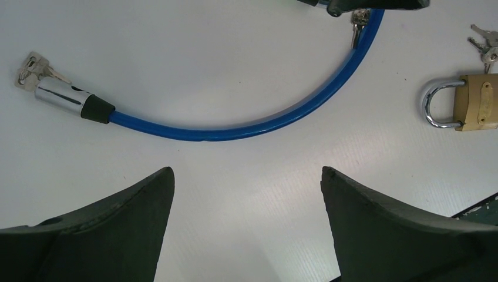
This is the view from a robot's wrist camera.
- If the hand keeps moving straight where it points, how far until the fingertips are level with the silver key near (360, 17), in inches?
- 8 in.
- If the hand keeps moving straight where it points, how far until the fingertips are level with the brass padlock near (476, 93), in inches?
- 6 in.
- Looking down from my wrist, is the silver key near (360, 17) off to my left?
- No.
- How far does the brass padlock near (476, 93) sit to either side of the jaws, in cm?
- 27 cm right.
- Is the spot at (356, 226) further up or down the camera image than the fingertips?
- Down.
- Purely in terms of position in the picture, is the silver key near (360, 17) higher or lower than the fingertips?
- Higher.
